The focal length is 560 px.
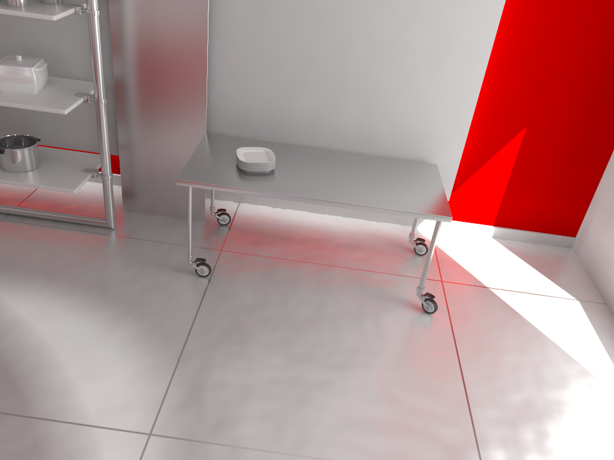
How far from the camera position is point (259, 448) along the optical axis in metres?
2.47

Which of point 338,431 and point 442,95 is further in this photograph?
point 442,95

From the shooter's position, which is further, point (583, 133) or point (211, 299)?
point (583, 133)

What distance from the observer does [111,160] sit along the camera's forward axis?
4252mm

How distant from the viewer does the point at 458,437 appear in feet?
8.67

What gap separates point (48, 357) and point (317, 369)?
136 cm

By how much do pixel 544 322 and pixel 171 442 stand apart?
235 centimetres

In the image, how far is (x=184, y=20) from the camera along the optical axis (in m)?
3.31

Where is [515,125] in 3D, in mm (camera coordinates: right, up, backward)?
(1448, 724, -3863)

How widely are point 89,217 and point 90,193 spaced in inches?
18.4

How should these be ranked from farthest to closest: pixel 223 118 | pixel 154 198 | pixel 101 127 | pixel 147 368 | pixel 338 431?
pixel 154 198 → pixel 223 118 → pixel 101 127 → pixel 147 368 → pixel 338 431

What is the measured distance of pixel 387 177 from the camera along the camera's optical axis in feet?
11.2

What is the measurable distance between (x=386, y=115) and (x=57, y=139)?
2272 millimetres

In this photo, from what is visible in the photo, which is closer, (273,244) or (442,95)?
(442,95)

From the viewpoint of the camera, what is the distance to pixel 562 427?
2770mm

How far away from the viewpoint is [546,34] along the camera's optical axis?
354 cm

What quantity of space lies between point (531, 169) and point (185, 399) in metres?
2.88

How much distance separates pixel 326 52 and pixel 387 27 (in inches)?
15.5

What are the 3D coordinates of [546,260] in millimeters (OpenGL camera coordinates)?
(1771, -229, -4109)

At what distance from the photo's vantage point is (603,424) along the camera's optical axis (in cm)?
282

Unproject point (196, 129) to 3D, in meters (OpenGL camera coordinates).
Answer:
(-0.73, 0.66, -3.67)

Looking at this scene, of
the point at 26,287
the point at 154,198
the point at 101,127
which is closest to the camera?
the point at 26,287

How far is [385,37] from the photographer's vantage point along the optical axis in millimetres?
3339
